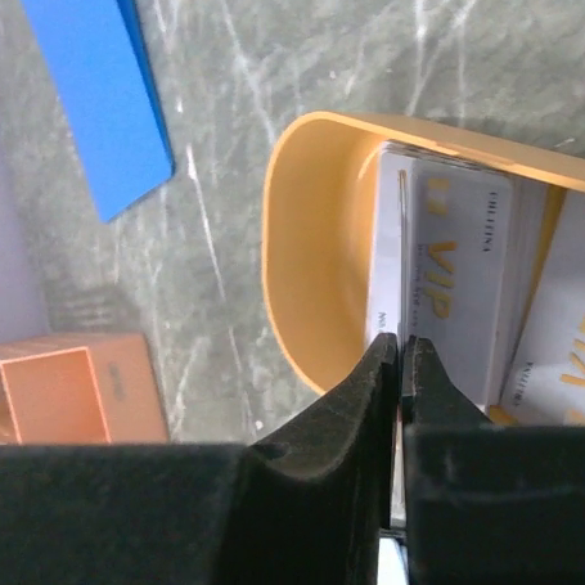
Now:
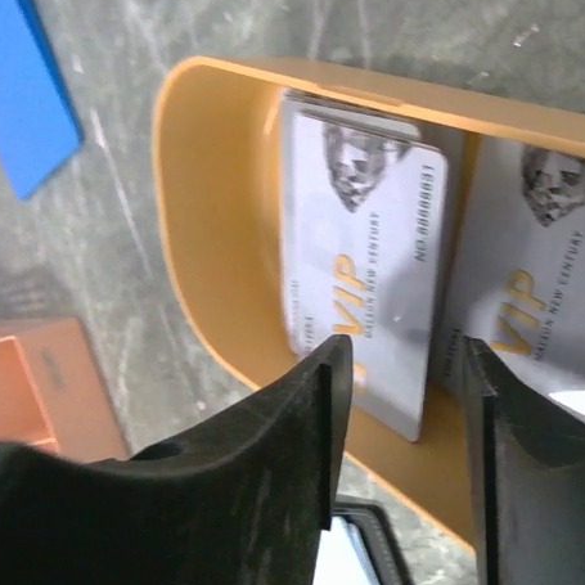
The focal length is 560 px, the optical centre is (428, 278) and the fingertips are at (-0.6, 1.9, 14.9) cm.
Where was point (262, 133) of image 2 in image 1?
[356, 178]
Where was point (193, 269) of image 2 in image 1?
[285, 294]
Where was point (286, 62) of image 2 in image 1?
[393, 119]
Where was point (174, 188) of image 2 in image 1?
[277, 221]
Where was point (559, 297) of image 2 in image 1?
out of view
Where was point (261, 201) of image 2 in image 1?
[348, 238]
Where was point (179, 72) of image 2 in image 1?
[300, 123]
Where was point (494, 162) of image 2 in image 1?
[577, 215]
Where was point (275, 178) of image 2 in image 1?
[367, 219]
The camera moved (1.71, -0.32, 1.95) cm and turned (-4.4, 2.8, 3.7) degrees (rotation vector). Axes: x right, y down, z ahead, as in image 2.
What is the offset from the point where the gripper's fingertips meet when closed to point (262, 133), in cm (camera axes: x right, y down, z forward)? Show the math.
Match in image 1: (356, 178)
Lens distortion: small
Without the rotation = (356, 178) rotated by (4.4, -2.8, -3.7) degrees = (319, 138)
Disparity in x = 319 - 262 = 57 px
Pixels from centre = 319 - 428 = -109 px
Depth = (focal length · move right - pixels from centre · move ahead) / disparity = (560 · 1.71 - (-109) · 1.95) / 57 = (957.6 - (-212.55)) / 57 = 1170.15 / 57 = 20.5 cm
Right of the camera = (x - centre x) · depth / focal length = (262 - 428) · 20.5 / 560 = -6.1 cm
Down from the camera = (y - centre y) · depth / focal length = (133 - 278) · 20.5 / 560 = -5.3 cm
Offset = (right, down, depth) - fingertips = (-6.1, -5.3, 20.5) - (-0.6, 1.9, 14.9) = (-5.5, -7.2, 5.6) cm
Between the fingers? no
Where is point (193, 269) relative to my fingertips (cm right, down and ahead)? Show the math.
Match in image 1: (285, 294)
Lens distortion: small
Without the rotation = (285, 294) rotated by (4.4, -2.8, -3.7) degrees = (255, 261)
Disparity in x = 255 - 193 = 62 px
Pixels from centre = 255 - 428 = -173 px
Depth = (focal length · move right - pixels from centre · move ahead) / disparity = (560 · 1.71 - (-173) · 1.95) / 62 = (957.6 - (-337.35)) / 62 = 1294.95 / 62 = 20.9 cm
Right of the camera = (x - centre x) · depth / focal length = (193 - 428) · 20.9 / 560 = -8.8 cm
Down from the camera = (y - centre y) · depth / focal length = (269 - 278) · 20.9 / 560 = -0.3 cm
Offset = (right, down, depth) - fingertips = (-8.8, -0.3, 20.9) - (-0.6, 1.9, 14.9) = (-8.2, -2.2, 6.0) cm
Between the fingers? no
